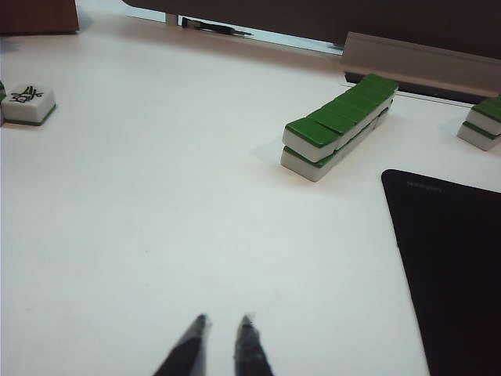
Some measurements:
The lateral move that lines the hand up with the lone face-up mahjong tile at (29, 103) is 21.1 centimeters left.
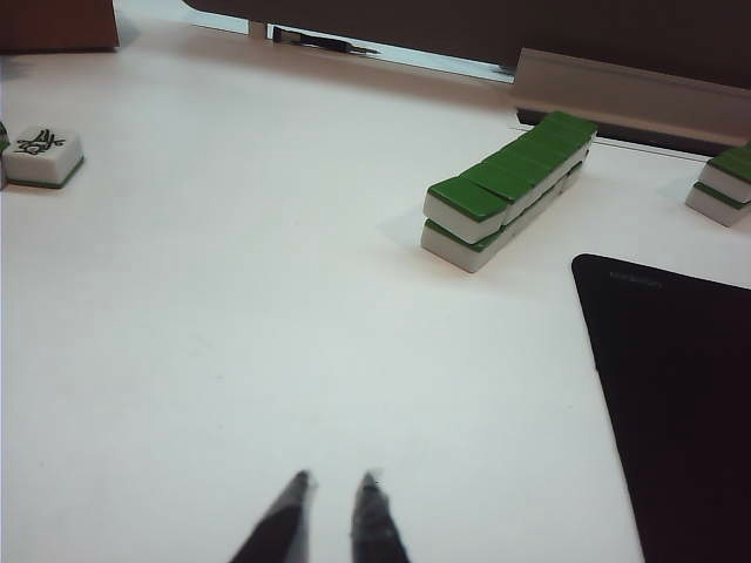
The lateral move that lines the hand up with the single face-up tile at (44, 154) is 21.2 centimeters left.
